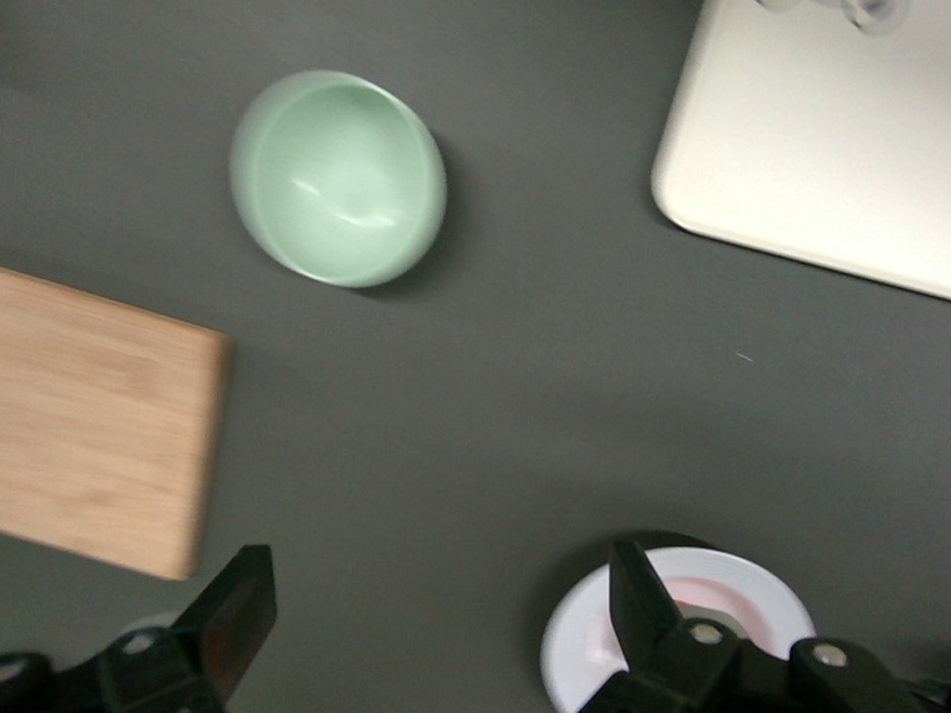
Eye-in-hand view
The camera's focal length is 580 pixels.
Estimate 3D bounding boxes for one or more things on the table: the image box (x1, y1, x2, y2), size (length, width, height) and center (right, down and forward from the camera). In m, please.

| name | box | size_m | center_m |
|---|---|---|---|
| light green bowl | [230, 71, 446, 287] | [0.170, 0.134, 0.057] | [-0.102, -0.130, 0.412] |

